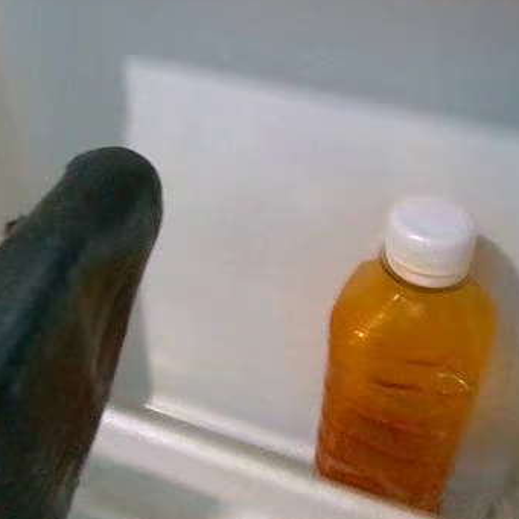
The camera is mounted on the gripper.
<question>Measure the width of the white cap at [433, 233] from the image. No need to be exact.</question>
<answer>3 centimeters.</answer>
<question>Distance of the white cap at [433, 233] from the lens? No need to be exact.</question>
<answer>20 centimeters.</answer>
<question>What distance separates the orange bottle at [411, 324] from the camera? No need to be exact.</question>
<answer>21 centimeters.</answer>
